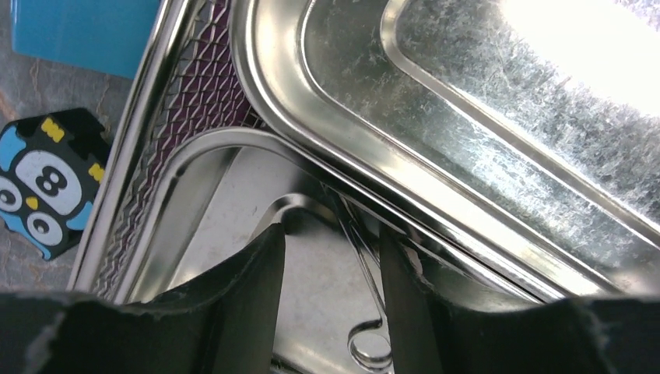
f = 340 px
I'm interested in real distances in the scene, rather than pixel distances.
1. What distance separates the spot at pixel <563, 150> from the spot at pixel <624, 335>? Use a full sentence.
The spot at pixel <563, 150> and the spot at pixel <624, 335> are 119 mm apart.
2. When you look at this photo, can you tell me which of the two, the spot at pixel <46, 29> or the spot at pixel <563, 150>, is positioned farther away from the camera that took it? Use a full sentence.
When the spot at pixel <46, 29> and the spot at pixel <563, 150> are compared by camera distance, the farther is the spot at pixel <563, 150>.
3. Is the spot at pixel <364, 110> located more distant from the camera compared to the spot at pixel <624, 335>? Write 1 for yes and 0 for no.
1
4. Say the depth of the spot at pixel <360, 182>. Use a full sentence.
The picture puts the spot at pixel <360, 182> at a depth of 99 mm.
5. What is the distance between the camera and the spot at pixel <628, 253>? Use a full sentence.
Looking through the camera, the spot at pixel <628, 253> is about 143 mm away.
